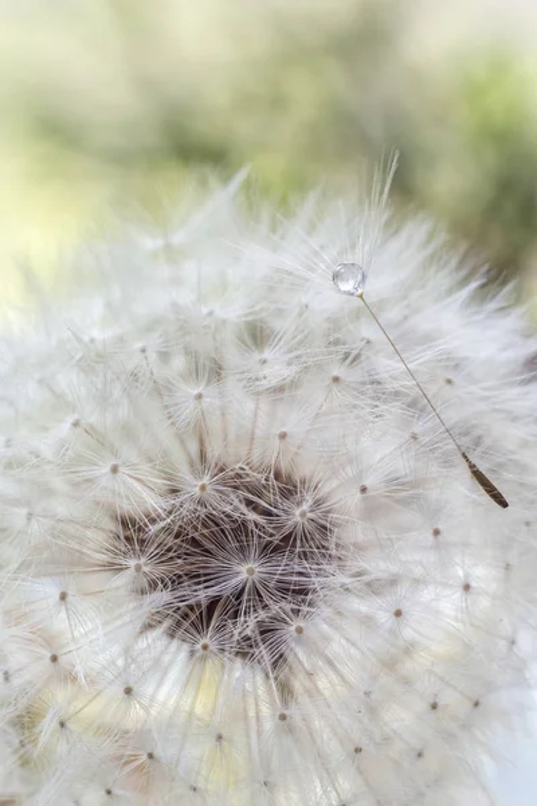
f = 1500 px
Depth estimate for the detached dandelion seed located at (355, 288), please.
1) 6.6 cm 2) 4.6 cm
1
How far into the scene is the point at (78, 567), counting from the camera?
1) 3.8 cm 2) 6.8 cm
2
What's the depth of the point at (294, 472) in this frame?
1) 6.9 cm 2) 2.3 cm 3) 4.0 cm 4) 1.4 cm
1
